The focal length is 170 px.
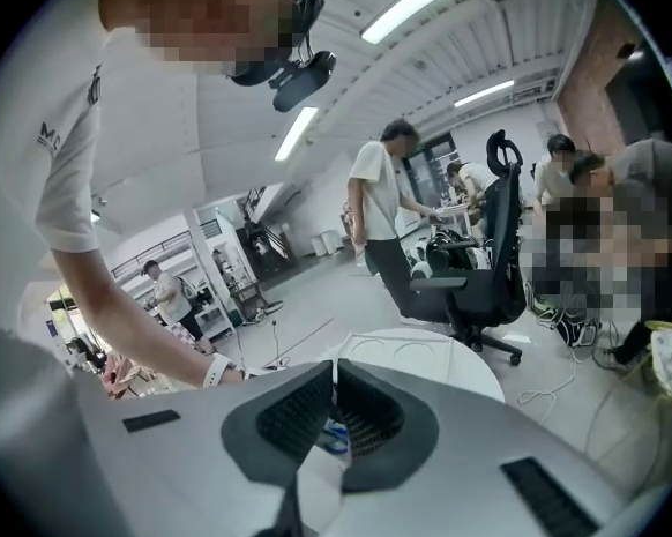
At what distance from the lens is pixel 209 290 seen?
2.668m

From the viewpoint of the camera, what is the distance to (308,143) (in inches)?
97.94

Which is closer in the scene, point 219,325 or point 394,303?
point 394,303

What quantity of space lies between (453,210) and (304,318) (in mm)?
2450

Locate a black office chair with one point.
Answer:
(502, 221)

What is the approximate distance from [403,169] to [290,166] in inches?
140.35

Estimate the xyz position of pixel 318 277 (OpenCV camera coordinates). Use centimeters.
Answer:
(-41.6, 21.5, 402.7)

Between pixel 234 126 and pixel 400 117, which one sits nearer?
pixel 234 126

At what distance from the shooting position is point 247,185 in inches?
128.18

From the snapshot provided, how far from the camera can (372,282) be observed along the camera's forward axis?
103.69 inches

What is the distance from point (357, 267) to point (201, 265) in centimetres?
296.7

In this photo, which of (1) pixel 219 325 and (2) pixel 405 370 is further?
(1) pixel 219 325

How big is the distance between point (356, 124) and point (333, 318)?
137.61 inches

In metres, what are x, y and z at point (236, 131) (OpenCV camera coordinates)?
(-1.340, -1.844, 1.809)

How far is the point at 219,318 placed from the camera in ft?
9.498

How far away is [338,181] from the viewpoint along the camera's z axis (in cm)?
416.7

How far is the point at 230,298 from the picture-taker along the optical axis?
120.70 inches

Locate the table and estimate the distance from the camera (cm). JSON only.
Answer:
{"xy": [478, 377], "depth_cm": 22.5}

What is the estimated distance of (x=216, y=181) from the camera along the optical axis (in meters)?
2.764
